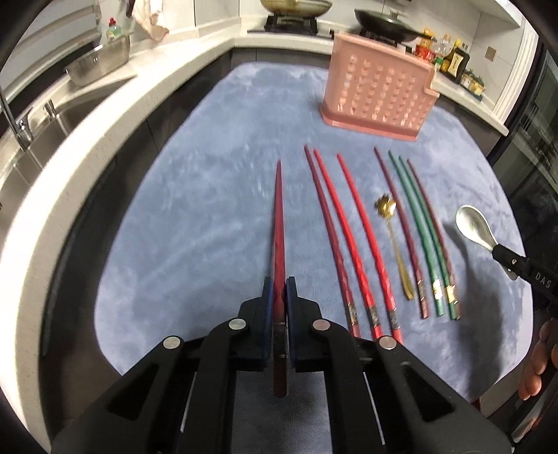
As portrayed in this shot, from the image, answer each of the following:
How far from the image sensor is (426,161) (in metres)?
0.289

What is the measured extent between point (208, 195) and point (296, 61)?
66.4 centimetres

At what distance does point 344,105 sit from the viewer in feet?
0.902

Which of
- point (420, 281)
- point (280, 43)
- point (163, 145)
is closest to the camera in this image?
point (420, 281)

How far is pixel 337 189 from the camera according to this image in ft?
0.785

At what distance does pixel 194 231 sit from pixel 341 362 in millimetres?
186

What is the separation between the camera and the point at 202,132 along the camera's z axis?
0.283 meters

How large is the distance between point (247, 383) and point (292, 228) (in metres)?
0.149

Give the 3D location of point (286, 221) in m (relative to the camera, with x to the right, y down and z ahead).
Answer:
(0.006, -0.005, 0.215)

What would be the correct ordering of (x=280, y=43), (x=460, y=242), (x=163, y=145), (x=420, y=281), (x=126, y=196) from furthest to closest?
(x=280, y=43), (x=163, y=145), (x=126, y=196), (x=460, y=242), (x=420, y=281)

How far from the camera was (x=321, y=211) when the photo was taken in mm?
223

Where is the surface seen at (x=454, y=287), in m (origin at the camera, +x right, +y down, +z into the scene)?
(0.208, 0.072, 0.184)

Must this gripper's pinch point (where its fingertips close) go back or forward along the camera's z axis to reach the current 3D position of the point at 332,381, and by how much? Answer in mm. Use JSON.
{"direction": "back", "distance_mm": 84}

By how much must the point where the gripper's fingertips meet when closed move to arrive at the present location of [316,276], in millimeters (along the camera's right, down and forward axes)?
(34, 10, 57)

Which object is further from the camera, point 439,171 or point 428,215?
point 439,171

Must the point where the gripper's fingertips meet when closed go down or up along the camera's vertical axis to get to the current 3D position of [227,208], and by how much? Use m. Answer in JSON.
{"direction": "up", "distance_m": 0.054}

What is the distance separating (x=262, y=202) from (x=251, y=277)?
0.267 ft

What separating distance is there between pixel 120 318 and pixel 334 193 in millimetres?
262

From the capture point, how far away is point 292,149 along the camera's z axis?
27.0 centimetres

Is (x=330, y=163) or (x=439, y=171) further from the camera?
(x=439, y=171)

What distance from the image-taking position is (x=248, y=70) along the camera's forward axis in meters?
0.415

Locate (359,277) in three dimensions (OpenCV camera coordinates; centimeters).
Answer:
(7.4, 4.8, 18.7)

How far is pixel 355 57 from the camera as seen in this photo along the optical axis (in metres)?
0.204

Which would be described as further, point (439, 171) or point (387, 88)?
point (439, 171)

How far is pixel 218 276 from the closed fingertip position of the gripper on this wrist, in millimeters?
76

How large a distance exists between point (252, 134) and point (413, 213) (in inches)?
9.41

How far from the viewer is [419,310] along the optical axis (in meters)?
0.172
